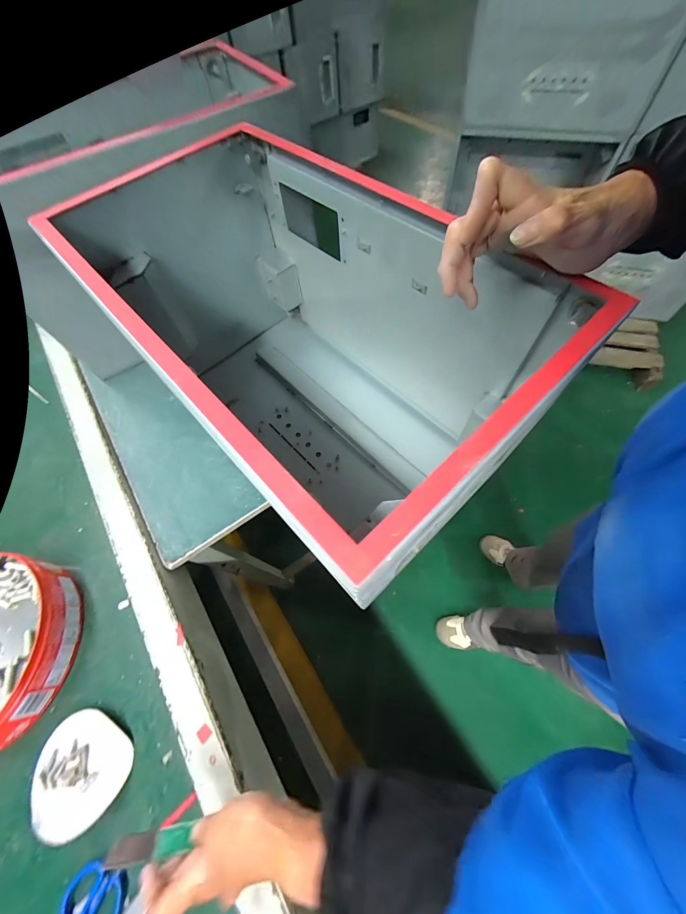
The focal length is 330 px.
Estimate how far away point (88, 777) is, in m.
0.382
